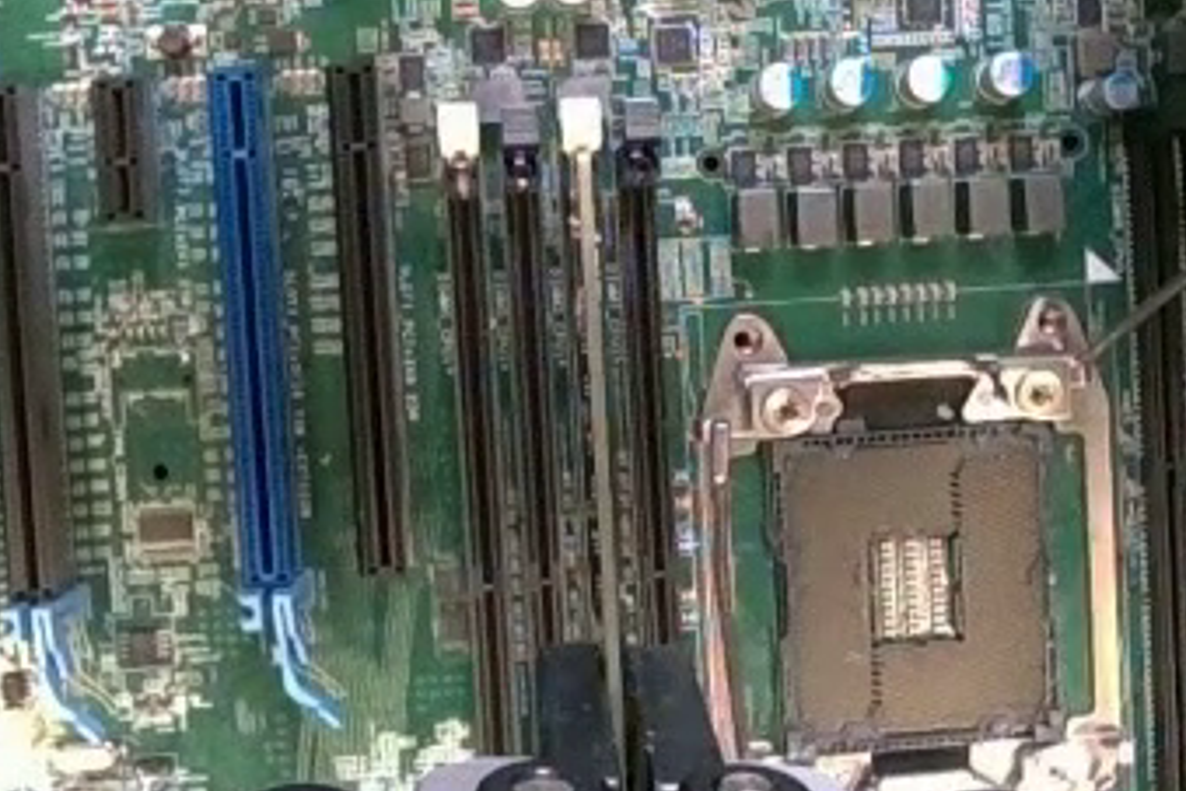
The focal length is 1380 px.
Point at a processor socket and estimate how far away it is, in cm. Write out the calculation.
Pixel: (914, 572)
Edges: (698, 538), (1114, 518)
Span in the image = √((1114 - 698)² + (538 - 518)²) = 416 px
Actual span ≈ 7.8 cm
Depth = focal length × actual span / span in the image = 1380 × 7.8 / 416 = 25.9 cm
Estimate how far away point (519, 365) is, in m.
0.25
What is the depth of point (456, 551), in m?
0.25
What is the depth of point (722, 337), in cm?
25.1
